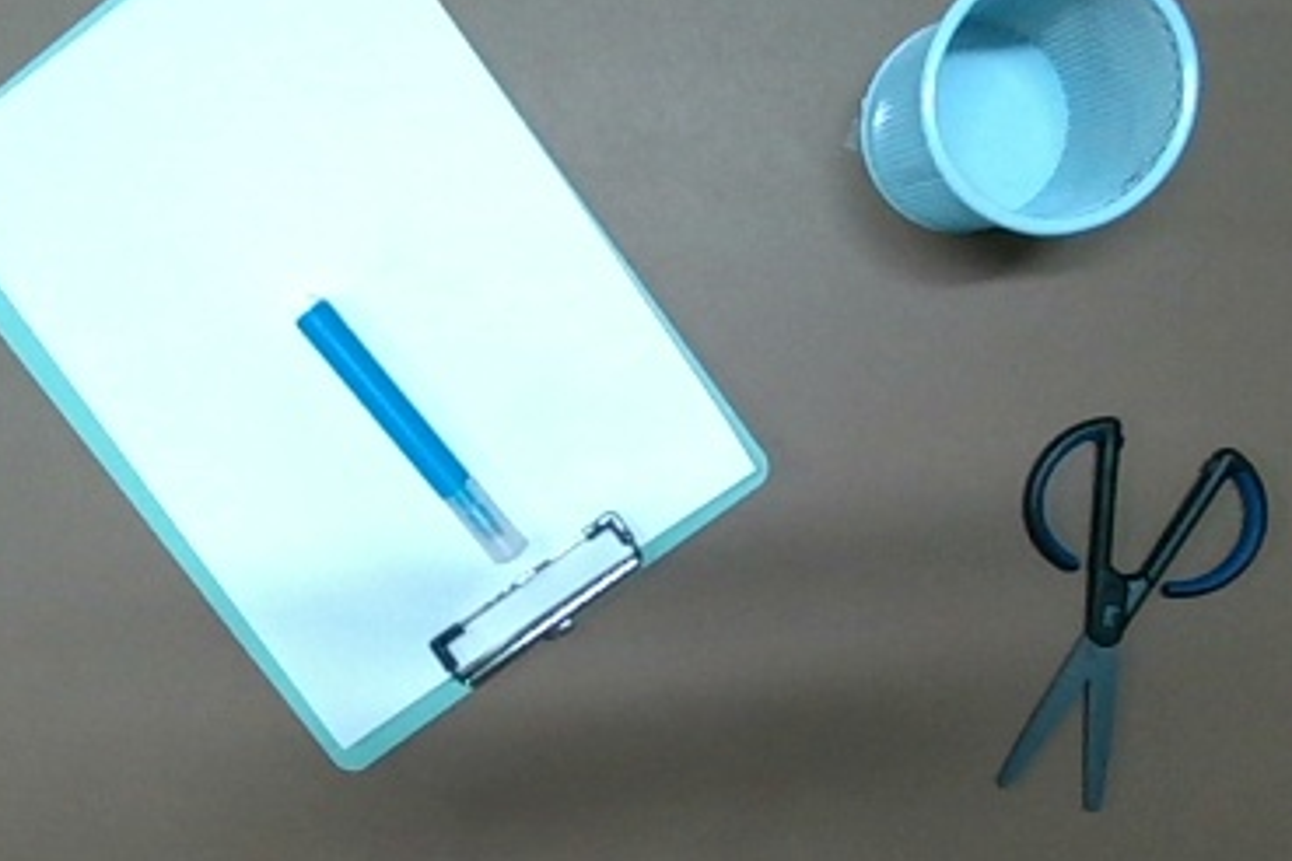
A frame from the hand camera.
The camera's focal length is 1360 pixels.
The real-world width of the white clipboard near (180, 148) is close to 0.30 meters.
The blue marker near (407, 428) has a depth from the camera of 0.54 meters.
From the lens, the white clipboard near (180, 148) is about 0.54 meters away.
